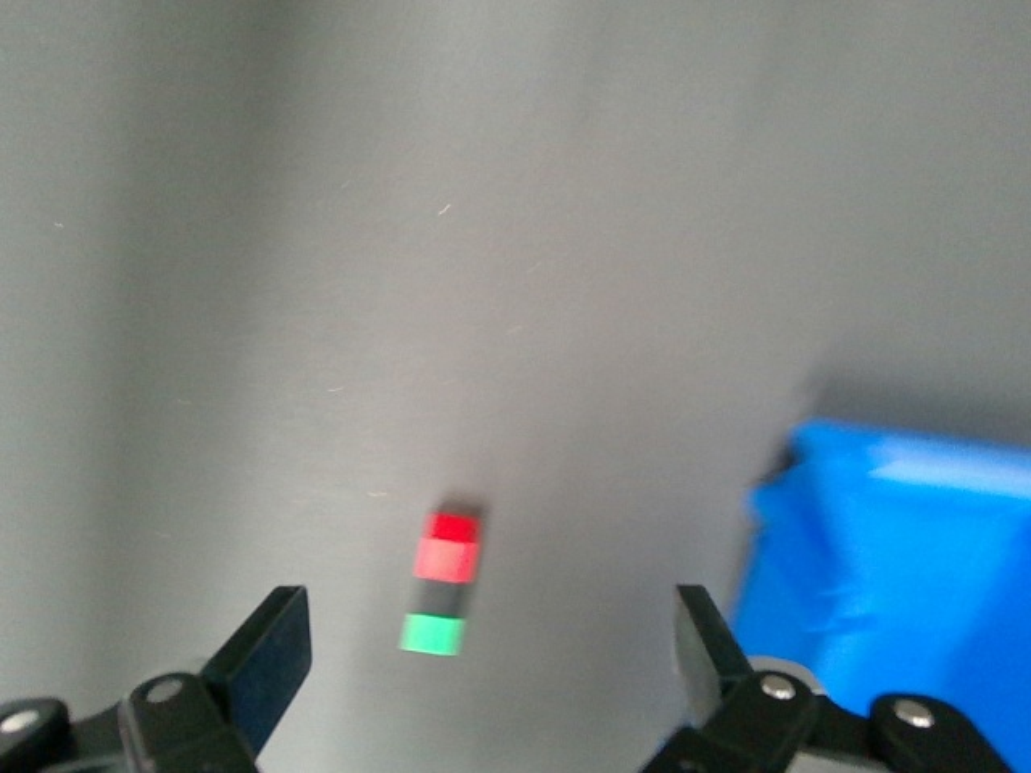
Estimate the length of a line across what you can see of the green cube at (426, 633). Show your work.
True size ≈ 4.7 cm
Opposite edges: (403, 631), (459, 638)
Size in pixels = √((459 − 403)² + (638 − 631)²) = 56 px
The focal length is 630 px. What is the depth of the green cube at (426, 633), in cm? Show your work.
Depth = focal length × true size ÷ size in pixels = 630 × 4.7 ÷ 56 = 52.9 cm
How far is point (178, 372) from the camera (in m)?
0.432
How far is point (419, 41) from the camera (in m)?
0.375
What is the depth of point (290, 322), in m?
0.427
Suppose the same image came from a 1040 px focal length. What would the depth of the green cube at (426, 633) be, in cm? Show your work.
Depth = focal length × true size ÷ size in pixels = 1040 × 4.7 ÷ 56 = 87.3 cm
